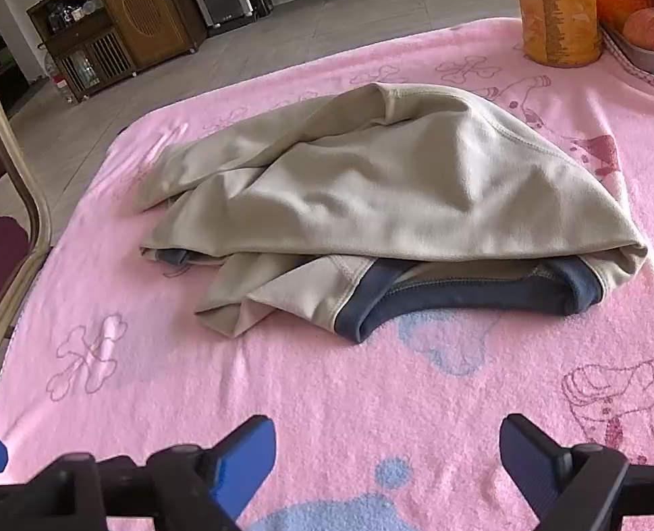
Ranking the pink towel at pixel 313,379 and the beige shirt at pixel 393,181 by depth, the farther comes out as the beige shirt.
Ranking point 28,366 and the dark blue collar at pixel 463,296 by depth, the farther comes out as point 28,366.
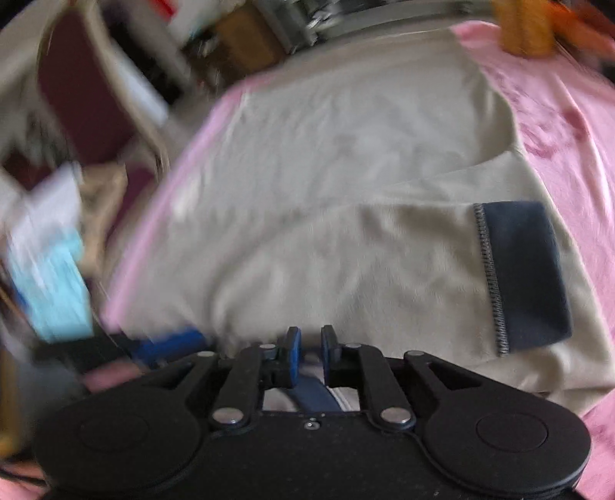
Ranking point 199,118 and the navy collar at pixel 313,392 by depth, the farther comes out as point 199,118.
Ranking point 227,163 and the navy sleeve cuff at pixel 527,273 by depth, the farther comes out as point 227,163.
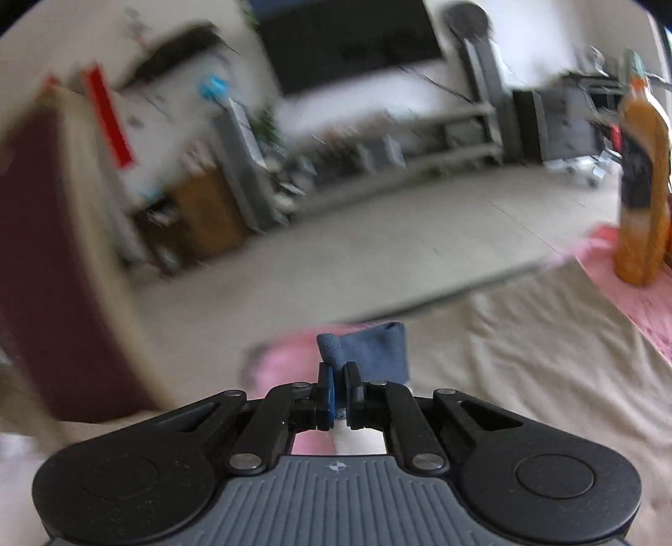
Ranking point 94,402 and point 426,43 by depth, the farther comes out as point 426,43.
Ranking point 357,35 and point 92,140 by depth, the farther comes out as point 92,140.
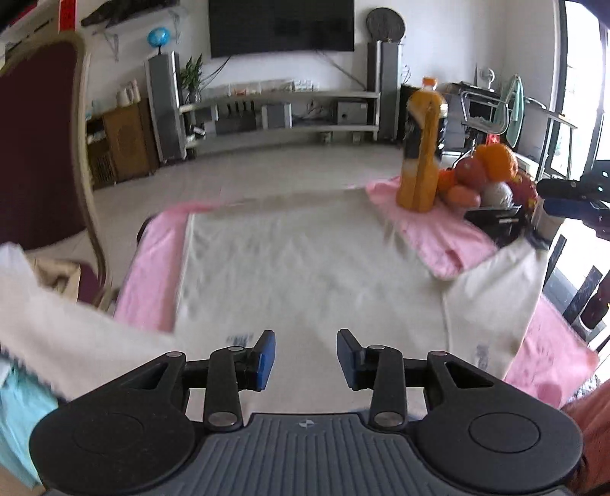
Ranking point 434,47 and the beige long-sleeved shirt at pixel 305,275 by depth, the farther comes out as point 434,47.
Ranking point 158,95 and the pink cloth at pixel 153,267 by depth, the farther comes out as point 158,95.
